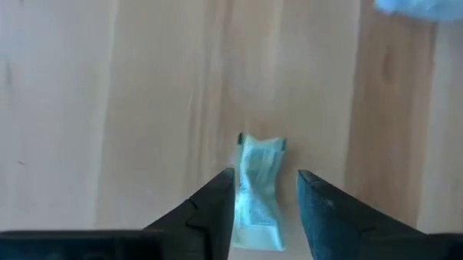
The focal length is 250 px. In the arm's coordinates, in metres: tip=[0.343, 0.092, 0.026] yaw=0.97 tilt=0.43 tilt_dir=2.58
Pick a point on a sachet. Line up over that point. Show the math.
Sachet: pixel (257, 192)
Spot straight below the gripper: (267, 179)
Offset right in the image: about -0.005 m
Offset up in the image: about -0.006 m
Image right, in the arm's axes = (cos(yaw), sin(yaw)) = (cos(0.97), sin(0.97)) = (0.565, 0.825)
Image up, in the arm's axes = (-sin(yaw), cos(yaw)) = (-0.825, 0.565)
Move = offset right * image right + offset up * image up = -0.005 * (0.565, 0.825) + (-0.006) * (-0.825, 0.565) = (0.002, -0.008) m
Goal = tip + move = (0.343, 0.092) + (0.002, -0.008) = (0.345, 0.084) m
Length of the move = sqrt(0.002^2 + (-0.008)^2) = 0.008 m
Lined up before moving (within 0.02 m)? 0.008 < 0.02, so yes
